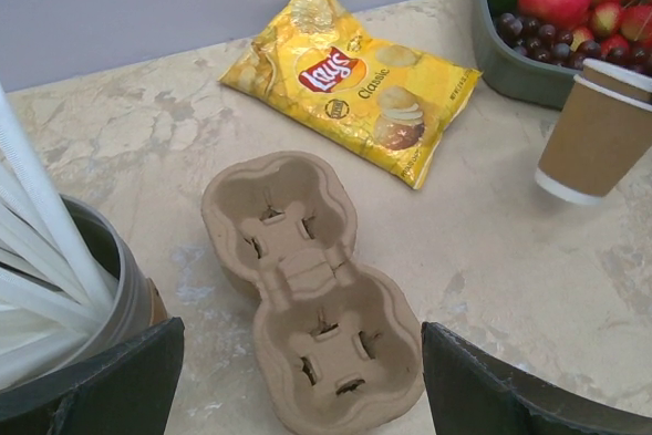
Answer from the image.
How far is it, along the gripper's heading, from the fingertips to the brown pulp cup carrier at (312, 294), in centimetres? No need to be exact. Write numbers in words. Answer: Ten centimetres.
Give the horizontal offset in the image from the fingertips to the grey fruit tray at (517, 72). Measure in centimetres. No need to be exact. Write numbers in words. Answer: Right by twenty-two centimetres.
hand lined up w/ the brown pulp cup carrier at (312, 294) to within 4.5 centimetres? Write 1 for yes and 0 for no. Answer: 0
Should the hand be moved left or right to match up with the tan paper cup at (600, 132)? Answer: Right.
